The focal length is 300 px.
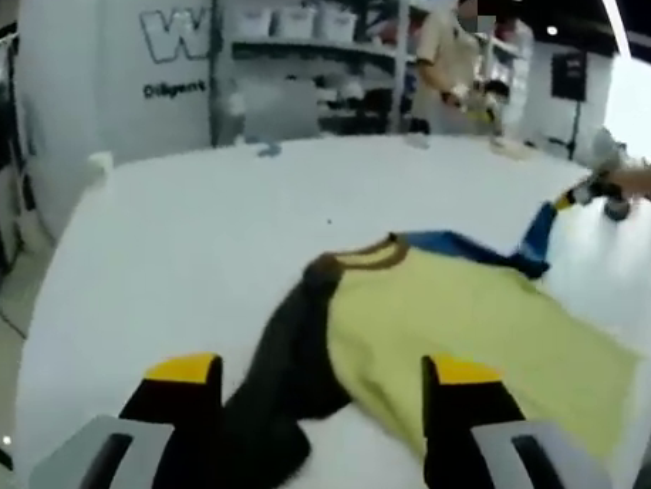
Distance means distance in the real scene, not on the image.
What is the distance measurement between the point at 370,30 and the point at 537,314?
3245mm

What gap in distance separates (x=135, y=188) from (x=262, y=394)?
609mm

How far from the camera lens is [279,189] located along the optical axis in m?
0.628

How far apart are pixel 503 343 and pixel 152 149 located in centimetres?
265.4

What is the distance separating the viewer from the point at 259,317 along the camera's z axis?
1.045ft

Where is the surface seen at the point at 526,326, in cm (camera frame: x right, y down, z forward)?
(25.0, 10.6, 30.8)

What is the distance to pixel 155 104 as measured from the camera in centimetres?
199.6

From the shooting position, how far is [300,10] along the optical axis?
1.717 m

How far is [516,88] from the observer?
141.38 inches

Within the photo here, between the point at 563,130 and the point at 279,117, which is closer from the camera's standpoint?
the point at 279,117

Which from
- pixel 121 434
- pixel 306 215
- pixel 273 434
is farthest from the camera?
pixel 306 215

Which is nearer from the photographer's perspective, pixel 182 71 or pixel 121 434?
pixel 121 434

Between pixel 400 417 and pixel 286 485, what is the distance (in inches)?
4.25

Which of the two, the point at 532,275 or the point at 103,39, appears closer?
the point at 532,275

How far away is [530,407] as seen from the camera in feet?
0.694

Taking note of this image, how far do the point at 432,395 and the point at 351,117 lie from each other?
2.468 metres

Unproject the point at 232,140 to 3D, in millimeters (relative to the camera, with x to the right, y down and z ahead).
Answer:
(-637, -709, 1913)

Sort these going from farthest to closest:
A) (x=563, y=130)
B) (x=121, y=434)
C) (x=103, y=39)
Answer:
(x=563, y=130) > (x=103, y=39) > (x=121, y=434)

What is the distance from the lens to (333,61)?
101.73 inches

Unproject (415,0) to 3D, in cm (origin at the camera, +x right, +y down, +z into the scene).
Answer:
(86.3, -225.1, 204.8)

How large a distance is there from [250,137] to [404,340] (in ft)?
5.498

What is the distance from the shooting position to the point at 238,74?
2.207m

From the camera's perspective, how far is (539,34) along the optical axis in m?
3.272
